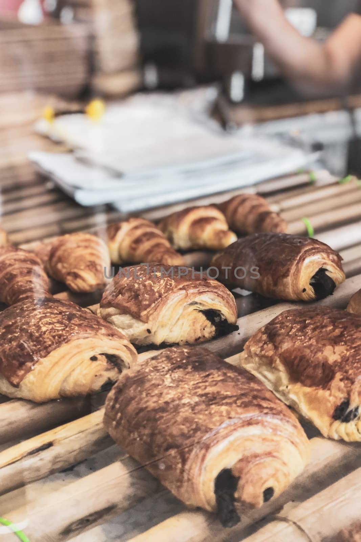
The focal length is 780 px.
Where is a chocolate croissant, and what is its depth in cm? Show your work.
Location: (206, 431)
Edge pixels: (118, 381), (292, 478)
Span in pixels = sqrt((292 - 118)^2 + (478 - 381)^2) = 199 px
True span ≈ 9.6 cm
Distance = focal length * true span / span in pixels = 780 * 9.6 / 199 = 37.6 cm
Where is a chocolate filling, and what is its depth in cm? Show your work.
Location: (226, 498)
Edge pixels: (224, 468), (228, 527)
Span in pixels = sqrt((228 - 224)^2 + (527 - 468)^2) = 59 px
True span ≈ 2.7 cm
Distance = focal length * true span / span in pixels = 780 * 2.7 / 59 = 35.7 cm
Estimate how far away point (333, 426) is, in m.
0.400
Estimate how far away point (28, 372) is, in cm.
41.9
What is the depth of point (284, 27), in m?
0.486
